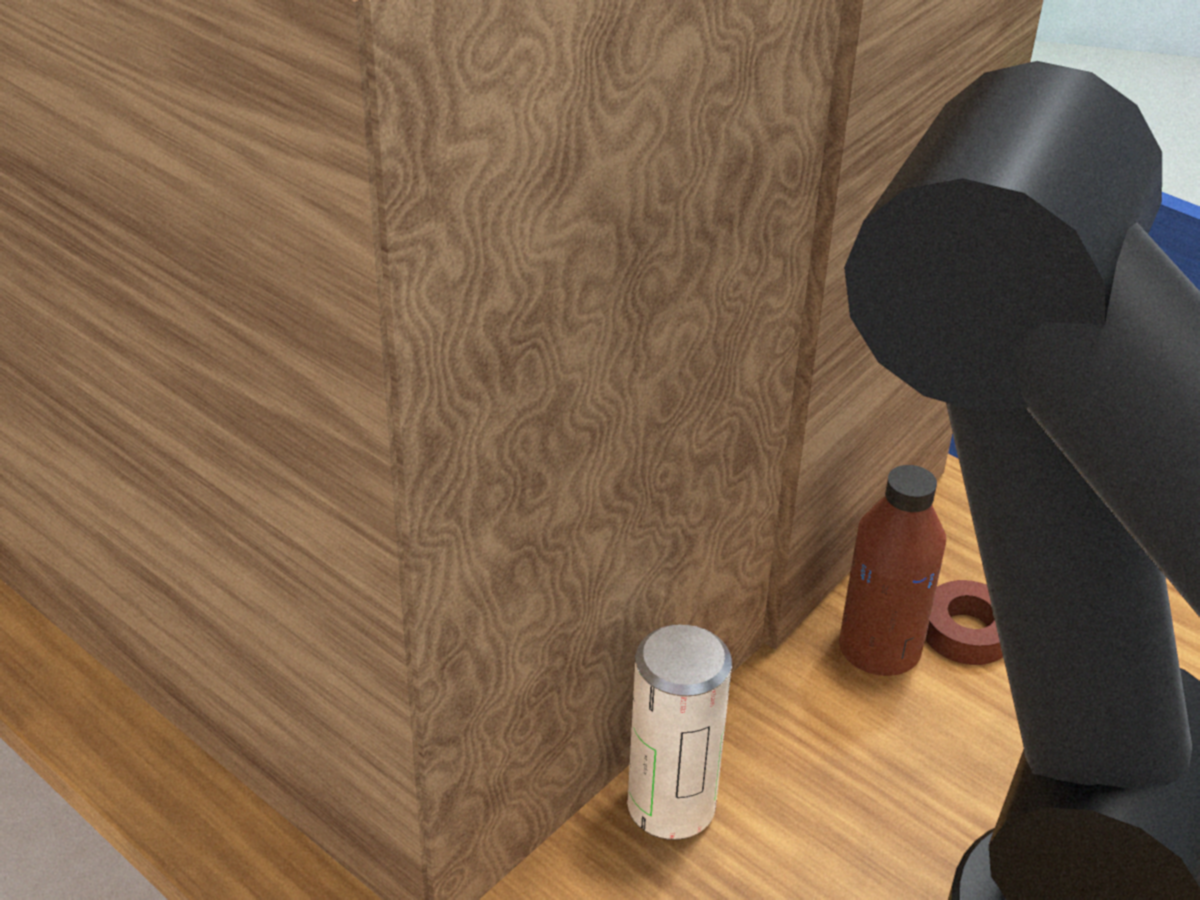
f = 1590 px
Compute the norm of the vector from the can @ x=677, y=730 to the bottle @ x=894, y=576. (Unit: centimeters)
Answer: 19.8
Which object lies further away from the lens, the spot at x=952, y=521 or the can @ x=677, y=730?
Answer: spot at x=952, y=521
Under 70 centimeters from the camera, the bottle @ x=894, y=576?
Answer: no
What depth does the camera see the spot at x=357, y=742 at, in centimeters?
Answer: 82.5
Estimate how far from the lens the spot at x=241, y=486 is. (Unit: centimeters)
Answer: 77.4
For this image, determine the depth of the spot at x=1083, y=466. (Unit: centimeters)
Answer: 61.5
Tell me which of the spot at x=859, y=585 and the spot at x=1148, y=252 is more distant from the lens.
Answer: spot at x=859, y=585
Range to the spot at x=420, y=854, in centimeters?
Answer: 83.8
